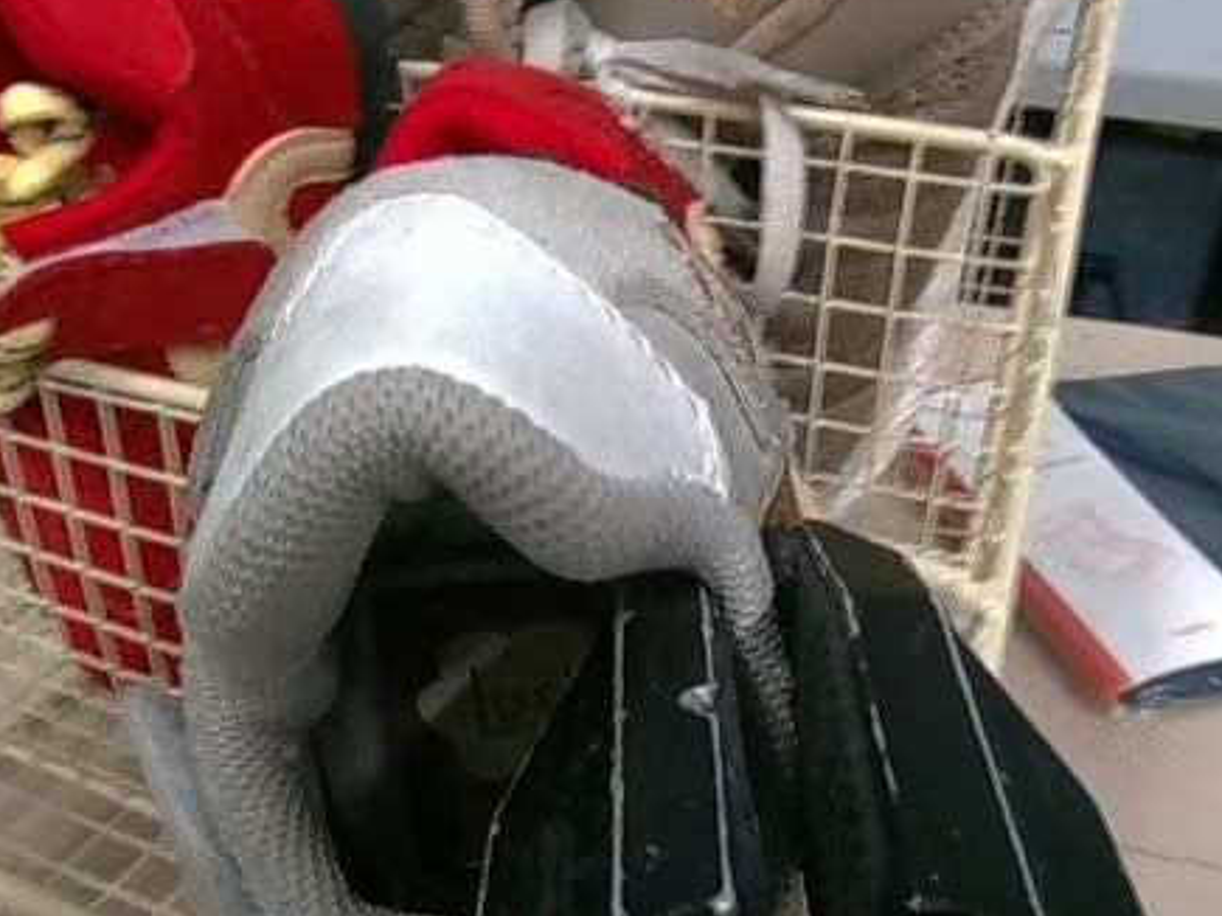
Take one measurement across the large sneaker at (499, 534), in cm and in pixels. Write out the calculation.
Physical size ≈ 6.3 cm
Edge pixels: (191, 843), (731, 303)
Size in pixels = √((731 − 191)² + (843 − 303)²) = 764 px
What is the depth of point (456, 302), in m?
0.08
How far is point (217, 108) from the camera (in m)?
0.17
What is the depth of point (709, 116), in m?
0.20
